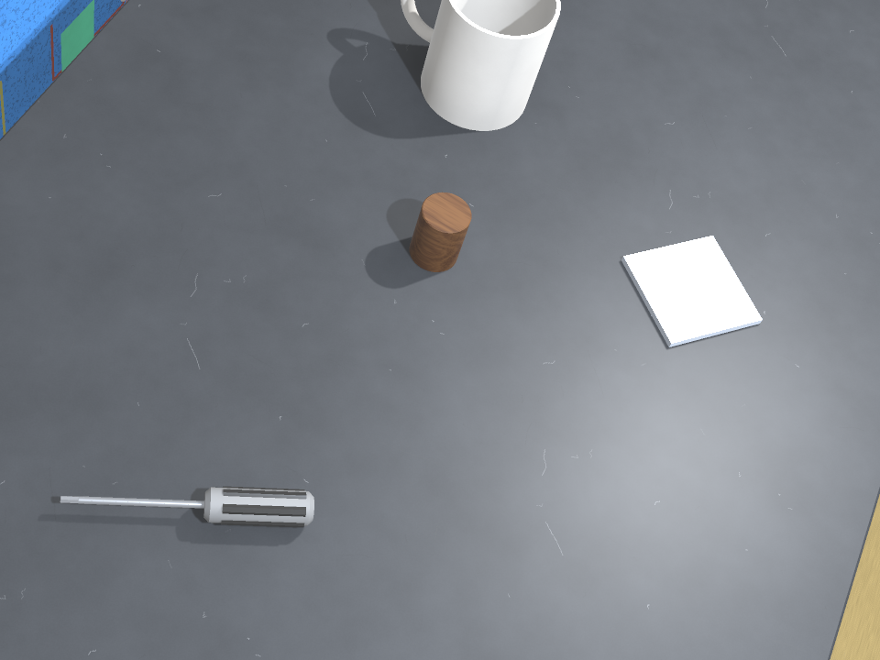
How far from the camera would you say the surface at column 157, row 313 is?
approximately 900 mm
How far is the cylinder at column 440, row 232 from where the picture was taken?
approximately 924 mm
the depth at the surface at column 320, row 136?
approximately 1006 mm
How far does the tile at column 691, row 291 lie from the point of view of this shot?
approximately 990 mm
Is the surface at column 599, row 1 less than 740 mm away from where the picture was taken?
no
